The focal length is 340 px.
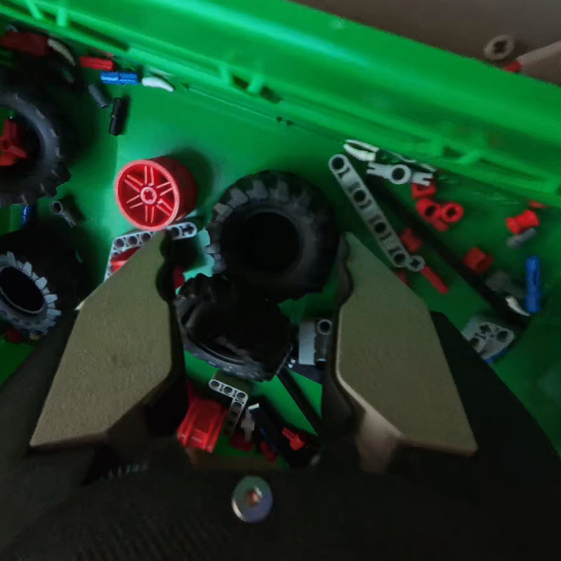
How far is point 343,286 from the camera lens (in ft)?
0.344

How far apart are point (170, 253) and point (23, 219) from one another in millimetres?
117

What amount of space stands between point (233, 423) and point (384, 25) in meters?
0.208

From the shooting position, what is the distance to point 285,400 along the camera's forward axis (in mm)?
199

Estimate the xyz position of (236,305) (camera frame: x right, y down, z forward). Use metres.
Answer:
(-0.017, 0.009, 0.127)

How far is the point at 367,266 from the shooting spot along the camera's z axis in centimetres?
11.0

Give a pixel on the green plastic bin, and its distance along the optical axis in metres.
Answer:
(289,37), 0.044 metres

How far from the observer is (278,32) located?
4.4 centimetres

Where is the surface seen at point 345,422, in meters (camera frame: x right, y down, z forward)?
(0.013, 0.029, 0.073)

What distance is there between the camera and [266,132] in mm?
141

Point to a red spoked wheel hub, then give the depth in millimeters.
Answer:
(150, 197), 145 millimeters

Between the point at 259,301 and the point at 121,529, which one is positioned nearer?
the point at 121,529

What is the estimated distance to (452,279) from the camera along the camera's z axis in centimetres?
15.6

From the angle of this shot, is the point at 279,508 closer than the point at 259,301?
Yes

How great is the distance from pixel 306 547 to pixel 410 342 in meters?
0.051

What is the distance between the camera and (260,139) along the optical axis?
0.142m

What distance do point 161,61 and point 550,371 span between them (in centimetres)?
17.6

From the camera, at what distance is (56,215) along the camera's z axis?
16.8 centimetres
